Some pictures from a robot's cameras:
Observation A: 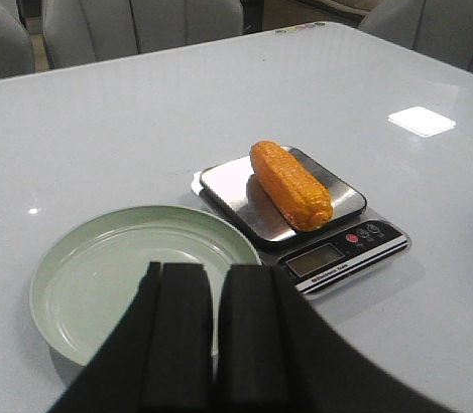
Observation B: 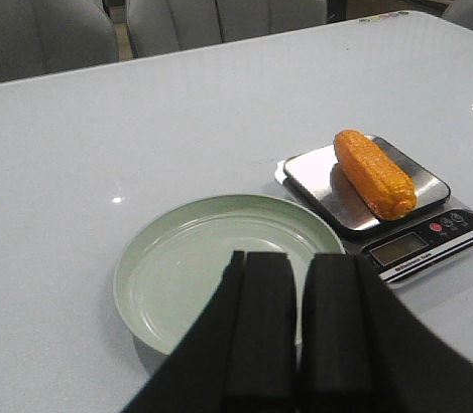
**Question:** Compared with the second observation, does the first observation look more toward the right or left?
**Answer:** Right.

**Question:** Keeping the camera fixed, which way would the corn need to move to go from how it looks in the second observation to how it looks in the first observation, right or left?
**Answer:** Left.

